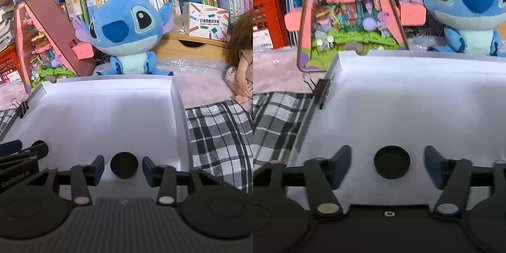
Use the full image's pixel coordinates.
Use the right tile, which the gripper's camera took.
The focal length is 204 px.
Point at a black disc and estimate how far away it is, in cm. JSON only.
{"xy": [392, 162], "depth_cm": 18.1}
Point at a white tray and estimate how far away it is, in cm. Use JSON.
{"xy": [444, 103], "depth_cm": 24.6}
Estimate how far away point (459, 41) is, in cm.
29.4
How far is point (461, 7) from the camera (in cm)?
24.4
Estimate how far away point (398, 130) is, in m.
0.21
